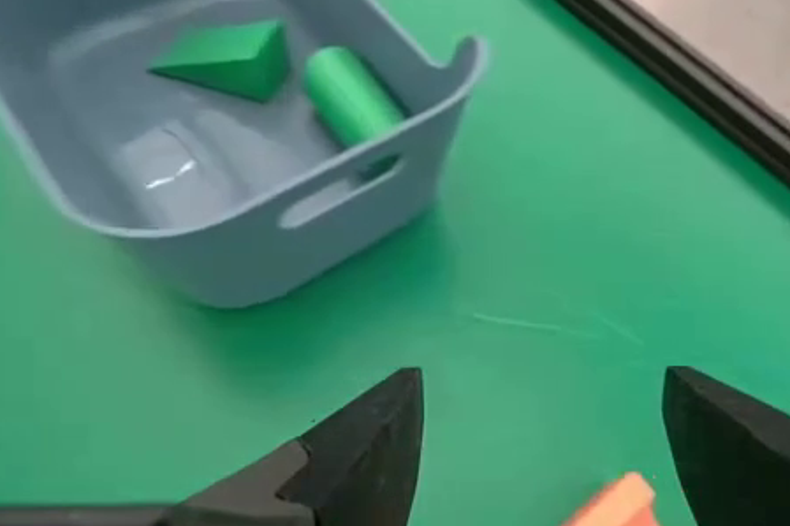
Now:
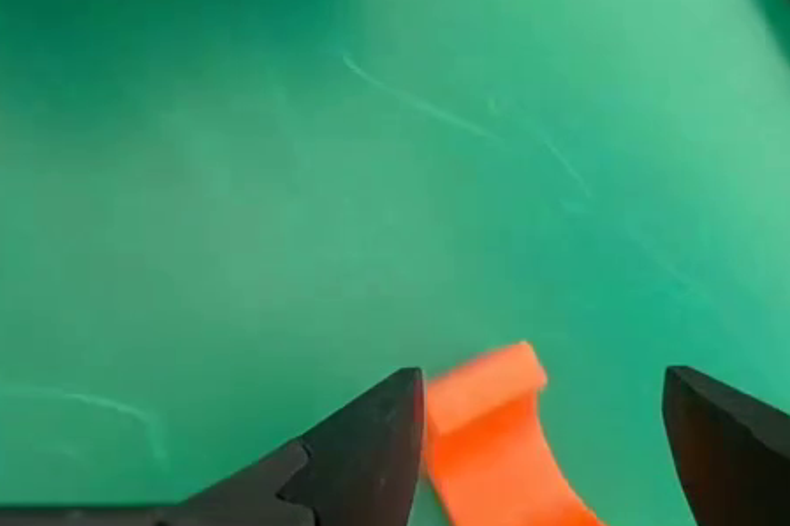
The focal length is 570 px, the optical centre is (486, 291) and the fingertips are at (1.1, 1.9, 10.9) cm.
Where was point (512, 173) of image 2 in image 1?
[589, 351]
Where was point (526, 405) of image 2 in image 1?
[645, 516]
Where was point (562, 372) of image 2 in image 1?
[666, 487]
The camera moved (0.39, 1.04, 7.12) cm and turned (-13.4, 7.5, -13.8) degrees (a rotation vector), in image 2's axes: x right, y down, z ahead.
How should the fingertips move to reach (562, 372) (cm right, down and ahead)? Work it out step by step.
Match in image 1: (666, 487)
Lens distortion: small, but the parallax is too slight for a reliable depth
Depth: about 15.4 cm
Right of the camera = (x - centre x) * depth / focal length = (562 - 486) * 15.4 / 570 = 2.1 cm
Down from the camera = (y - centre y) * depth / focal length = (372 - 291) * 15.4 / 570 = 2.2 cm
From the fingertips = (right, down, depth) - fingertips = (2.1, 2.2, 15.4) - (1.1, 1.9, 10.9) = (1.0, 0.3, 4.5) cm
Between the fingers? no
